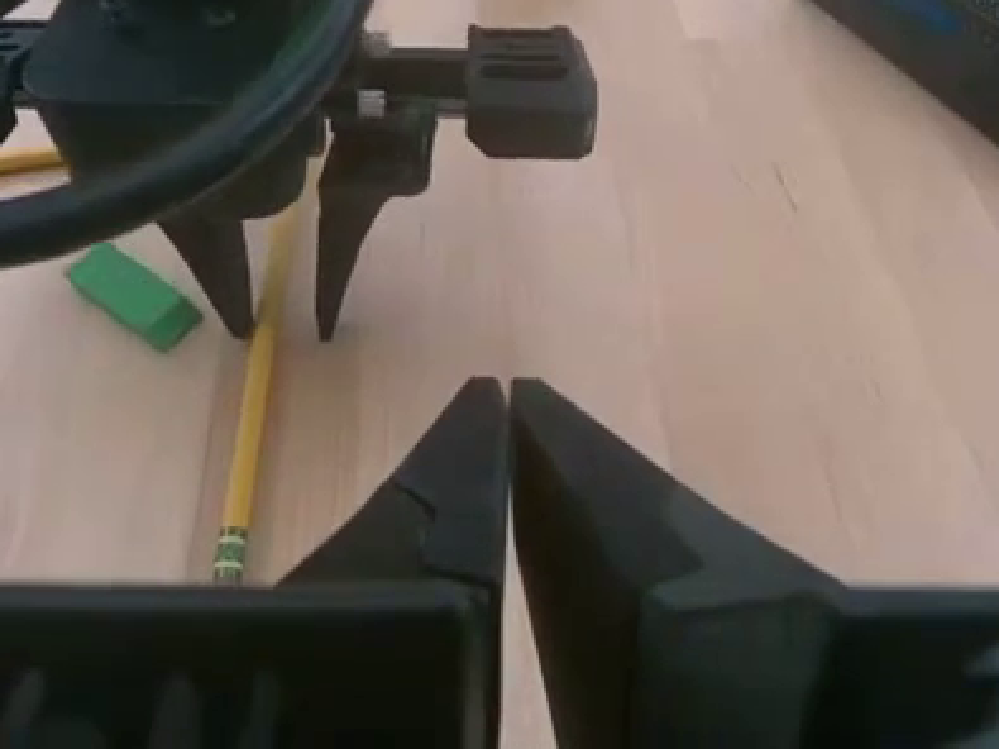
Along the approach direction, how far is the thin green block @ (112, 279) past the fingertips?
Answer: Approx. 17.1 cm.
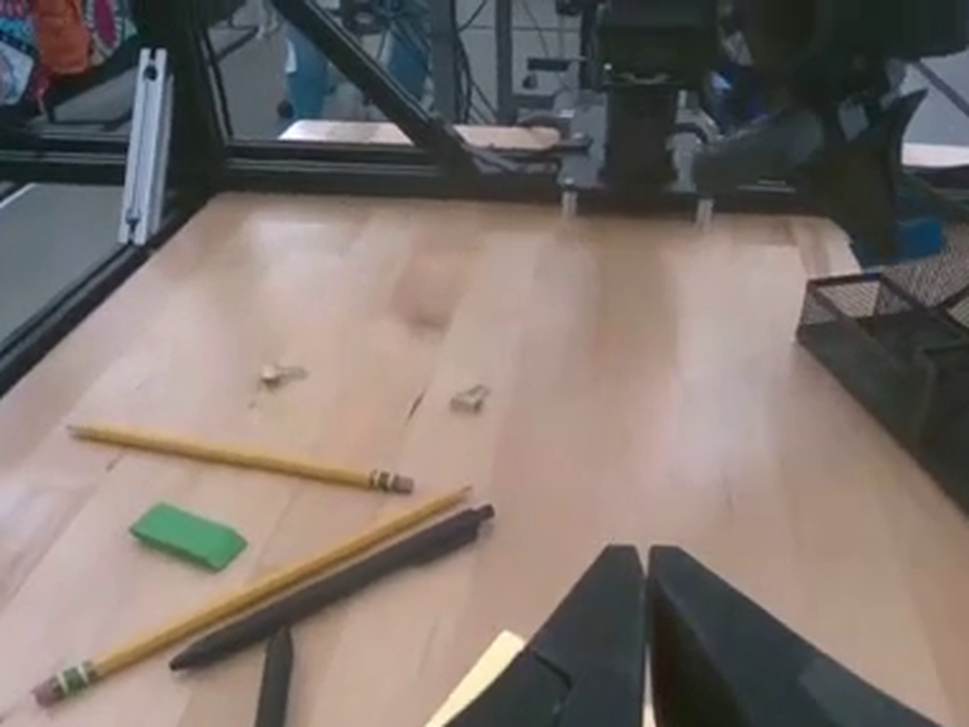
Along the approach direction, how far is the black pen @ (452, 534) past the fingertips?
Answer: Approx. 23.2 cm.
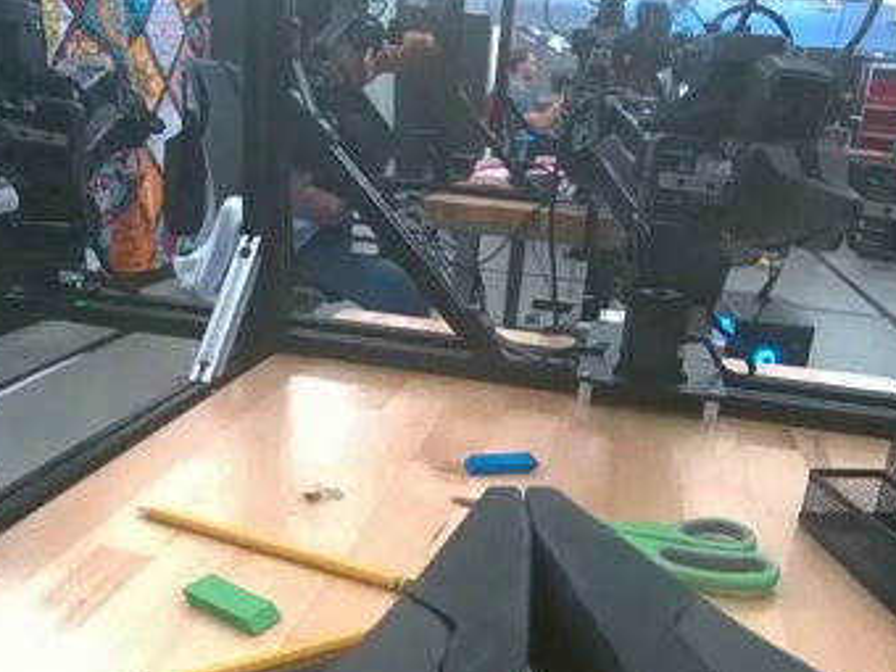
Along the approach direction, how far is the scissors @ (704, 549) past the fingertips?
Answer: Approx. 33.4 cm.
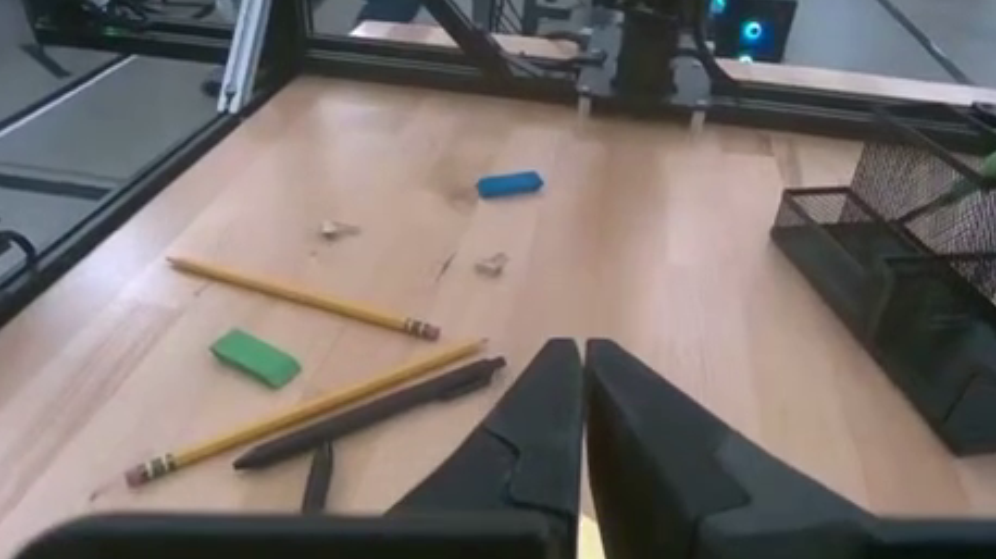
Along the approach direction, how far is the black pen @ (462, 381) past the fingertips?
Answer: Approx. 23.1 cm.
